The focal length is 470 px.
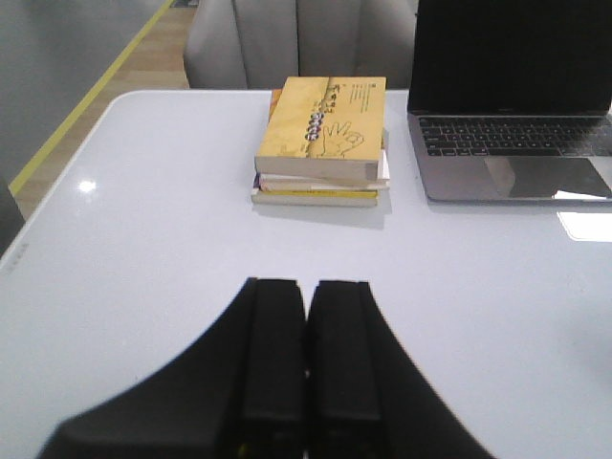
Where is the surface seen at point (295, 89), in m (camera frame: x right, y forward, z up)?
(-0.017, 0.665, 0.168)

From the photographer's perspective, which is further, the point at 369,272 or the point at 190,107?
the point at 190,107

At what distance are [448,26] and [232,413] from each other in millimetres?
677

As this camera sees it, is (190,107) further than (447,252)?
Yes

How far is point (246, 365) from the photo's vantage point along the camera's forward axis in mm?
82

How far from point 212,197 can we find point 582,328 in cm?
41.8

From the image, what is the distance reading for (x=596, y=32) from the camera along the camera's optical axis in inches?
25.55

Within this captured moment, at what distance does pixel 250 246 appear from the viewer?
0.519 m

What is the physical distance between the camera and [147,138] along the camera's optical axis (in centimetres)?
68.5

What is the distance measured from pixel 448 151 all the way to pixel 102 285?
1.495ft

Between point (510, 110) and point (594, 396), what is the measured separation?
1.470 ft

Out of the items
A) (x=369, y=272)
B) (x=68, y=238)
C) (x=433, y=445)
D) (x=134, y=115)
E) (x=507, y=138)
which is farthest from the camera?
(x=134, y=115)

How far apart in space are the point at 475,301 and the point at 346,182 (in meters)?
0.194

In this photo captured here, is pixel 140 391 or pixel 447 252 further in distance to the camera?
pixel 447 252

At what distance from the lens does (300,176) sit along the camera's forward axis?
0.553 m

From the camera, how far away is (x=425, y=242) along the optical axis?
1.708 ft

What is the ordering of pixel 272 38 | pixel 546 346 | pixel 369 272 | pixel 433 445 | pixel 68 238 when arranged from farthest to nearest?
pixel 272 38 → pixel 68 238 → pixel 369 272 → pixel 546 346 → pixel 433 445

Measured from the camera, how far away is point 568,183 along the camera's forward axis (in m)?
0.580

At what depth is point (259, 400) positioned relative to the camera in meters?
0.075

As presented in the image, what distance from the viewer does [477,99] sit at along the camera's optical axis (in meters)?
0.704

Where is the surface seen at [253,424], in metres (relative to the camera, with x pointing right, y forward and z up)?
(-0.008, 0.072, -0.033)

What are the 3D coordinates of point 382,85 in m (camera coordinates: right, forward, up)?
(0.105, 0.656, 0.171)

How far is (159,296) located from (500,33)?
561mm
